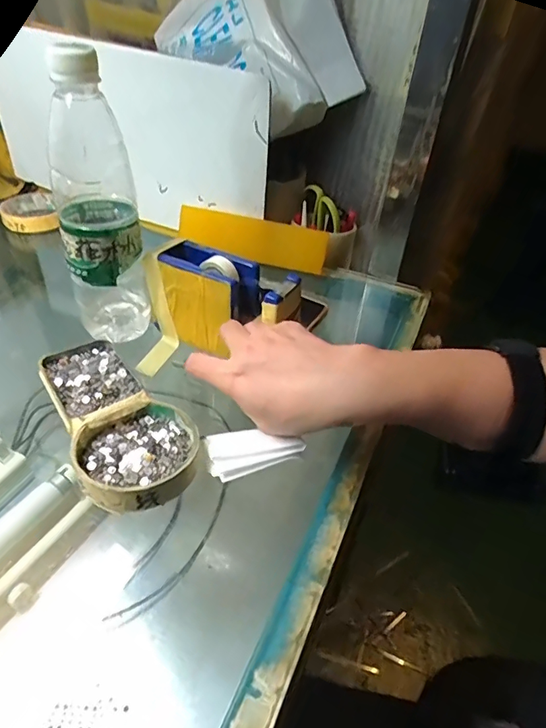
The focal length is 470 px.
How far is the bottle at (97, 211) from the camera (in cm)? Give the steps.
Endpoints: (62, 42), (124, 343)
True size ≈ 24.6 cm
Apparent size = √((124 − 62)² + (343 − 42)²) = 307 px
Depth = focal length × true size / apparent size = 470 × 24.6 / 307 = 37.7 cm
